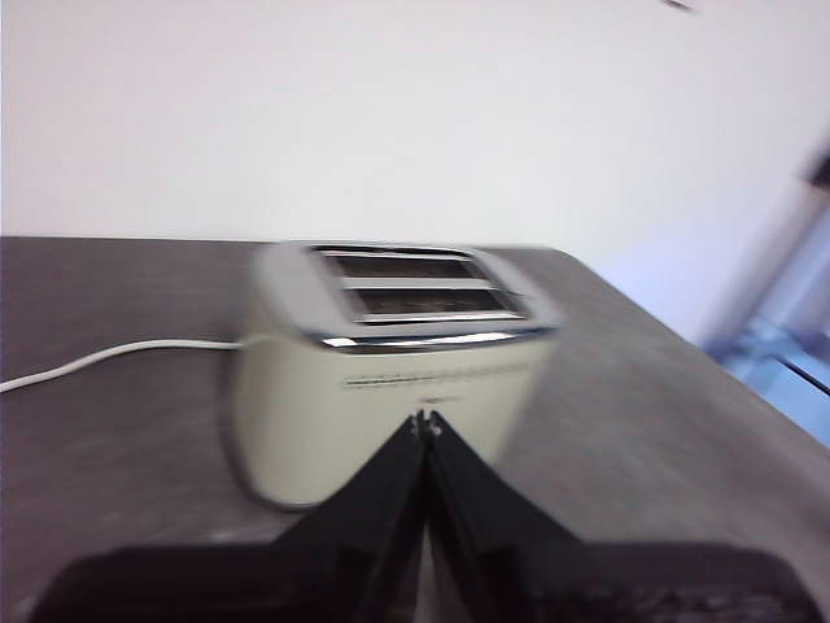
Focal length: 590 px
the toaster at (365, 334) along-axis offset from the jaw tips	25.1 cm
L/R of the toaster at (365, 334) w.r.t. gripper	left
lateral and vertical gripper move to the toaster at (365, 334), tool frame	4.0 cm to the left; 8.1 cm down
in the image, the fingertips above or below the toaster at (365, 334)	below
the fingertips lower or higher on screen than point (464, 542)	higher
